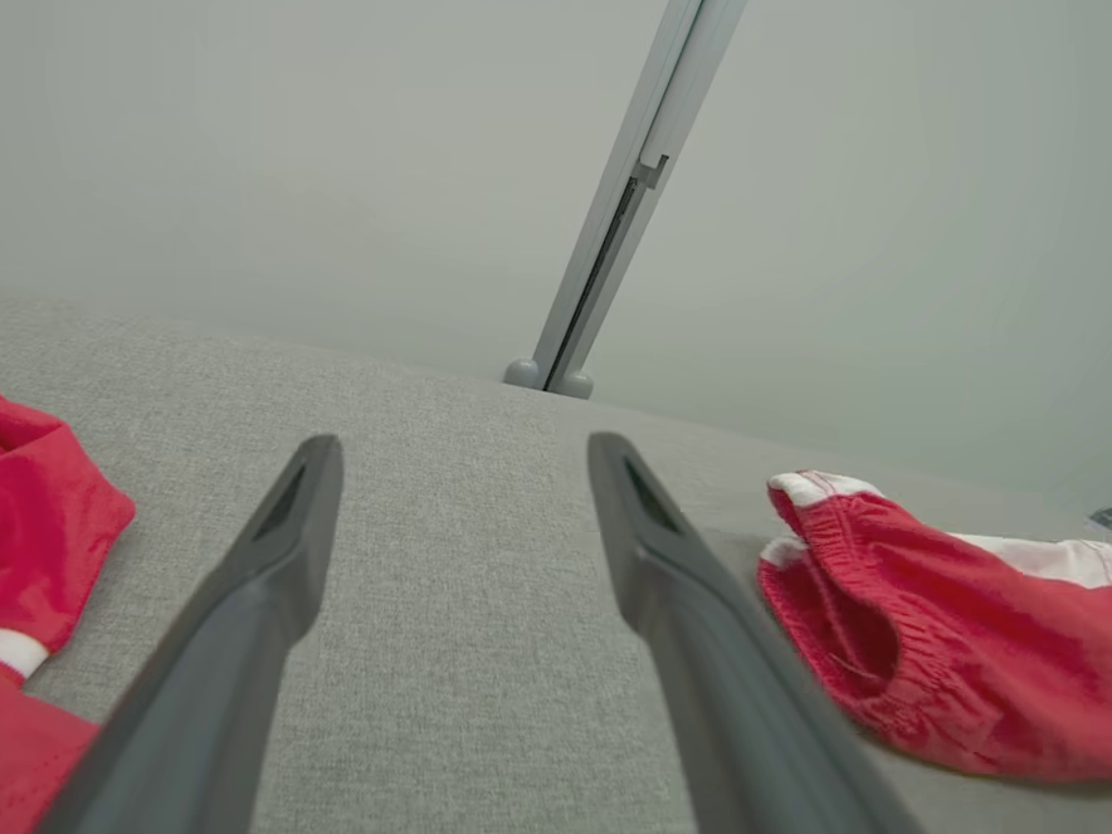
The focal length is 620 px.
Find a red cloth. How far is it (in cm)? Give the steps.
Pixel: (1001, 668)
Endpoints: (983, 773), (1040, 578)
Apparent size = sqrt((1040 - 983)^2 + (773 - 578)^2) = 203 px
True size: about 7.8 cm
Distance = focal length * true size / apparent size = 620 * 7.8 / 203 = 23.8 cm
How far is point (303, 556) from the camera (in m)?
0.08
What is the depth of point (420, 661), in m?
0.20
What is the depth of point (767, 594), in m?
0.28
